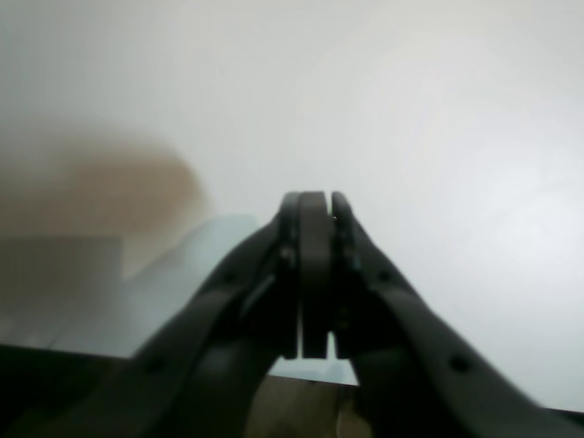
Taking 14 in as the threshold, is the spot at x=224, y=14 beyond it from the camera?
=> no
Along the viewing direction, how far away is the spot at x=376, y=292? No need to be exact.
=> Close to 8 cm.
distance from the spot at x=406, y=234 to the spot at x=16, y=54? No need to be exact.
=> Best guess: 17 cm.
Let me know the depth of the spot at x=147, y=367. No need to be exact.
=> It's about 6 cm away.
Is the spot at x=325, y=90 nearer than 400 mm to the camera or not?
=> yes
